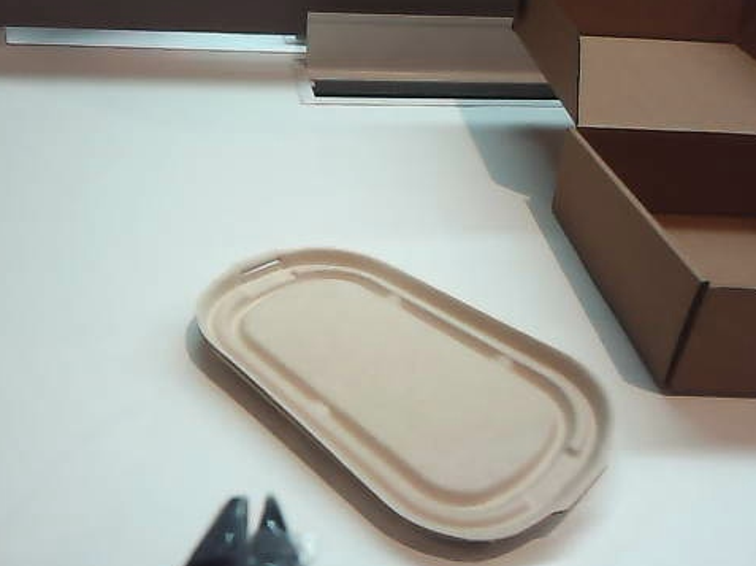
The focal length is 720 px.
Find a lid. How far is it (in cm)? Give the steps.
Location: (404, 392)
Opposite edges: (203, 297), (589, 489)
Apparent span = √((589 - 203)² + (489 - 297)²) = 431 px
True span ≈ 19.6 cm
Depth = focal length × true span / apparent span = 720 × 19.6 / 431 = 32.7 cm
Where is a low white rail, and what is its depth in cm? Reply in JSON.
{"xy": [422, 51], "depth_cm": 74.8}
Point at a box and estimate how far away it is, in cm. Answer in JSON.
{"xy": [691, 227], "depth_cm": 48.6}
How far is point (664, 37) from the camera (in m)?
0.641
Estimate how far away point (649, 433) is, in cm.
32.1
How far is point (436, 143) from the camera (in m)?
0.591
